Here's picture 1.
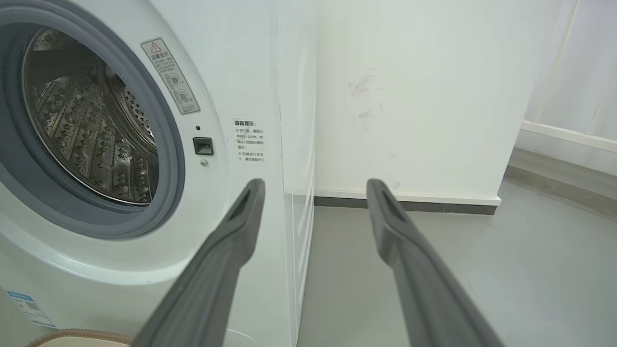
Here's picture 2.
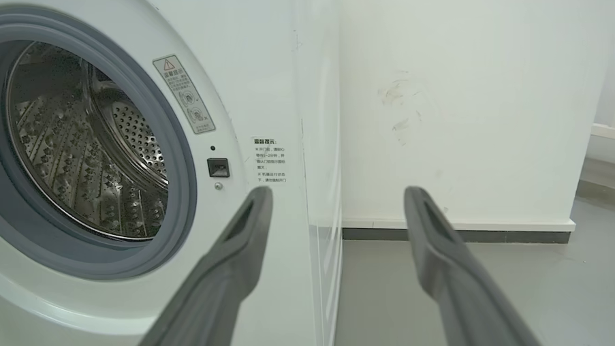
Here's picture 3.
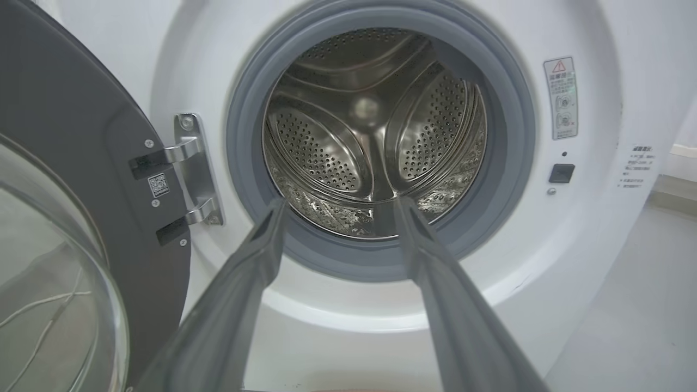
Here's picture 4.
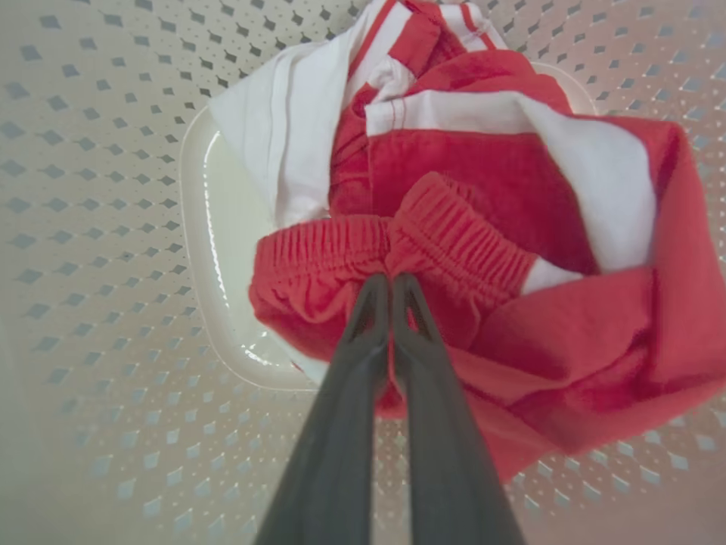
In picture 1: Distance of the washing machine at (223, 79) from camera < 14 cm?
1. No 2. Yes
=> 1
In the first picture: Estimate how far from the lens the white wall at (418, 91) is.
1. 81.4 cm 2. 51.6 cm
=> 1
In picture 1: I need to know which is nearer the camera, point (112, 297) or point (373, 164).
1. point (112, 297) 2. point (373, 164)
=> 1
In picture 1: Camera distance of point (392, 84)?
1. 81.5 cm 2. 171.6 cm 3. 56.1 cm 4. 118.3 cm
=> 1
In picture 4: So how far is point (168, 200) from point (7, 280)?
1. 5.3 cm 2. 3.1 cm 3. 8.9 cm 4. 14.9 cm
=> 3
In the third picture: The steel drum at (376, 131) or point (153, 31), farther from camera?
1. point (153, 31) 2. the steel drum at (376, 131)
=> 2
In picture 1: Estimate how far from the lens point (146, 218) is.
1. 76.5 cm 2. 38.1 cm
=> 2
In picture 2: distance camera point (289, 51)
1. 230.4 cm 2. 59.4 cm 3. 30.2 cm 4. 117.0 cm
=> 3
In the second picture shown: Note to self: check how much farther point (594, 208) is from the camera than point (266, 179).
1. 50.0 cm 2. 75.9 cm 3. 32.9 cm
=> 2
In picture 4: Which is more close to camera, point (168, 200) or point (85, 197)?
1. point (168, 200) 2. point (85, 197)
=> 2
